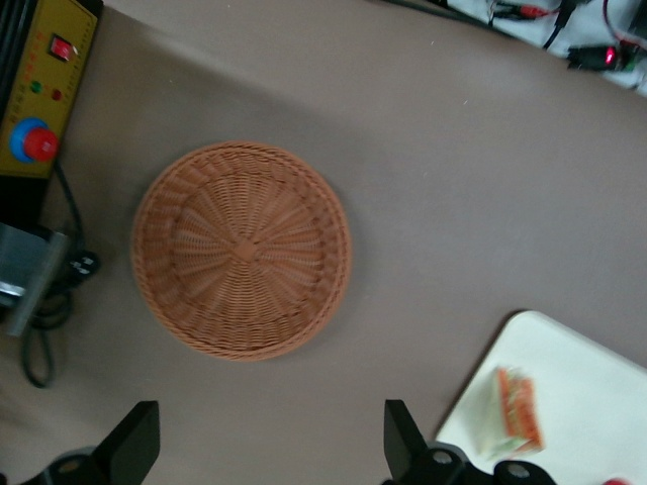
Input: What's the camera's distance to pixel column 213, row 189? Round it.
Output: 54 cm
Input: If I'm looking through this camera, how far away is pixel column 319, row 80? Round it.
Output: 54 cm
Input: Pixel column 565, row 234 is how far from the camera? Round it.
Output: 56 cm
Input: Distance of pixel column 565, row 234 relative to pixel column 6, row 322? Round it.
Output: 83 cm
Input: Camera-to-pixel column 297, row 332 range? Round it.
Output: 53 cm
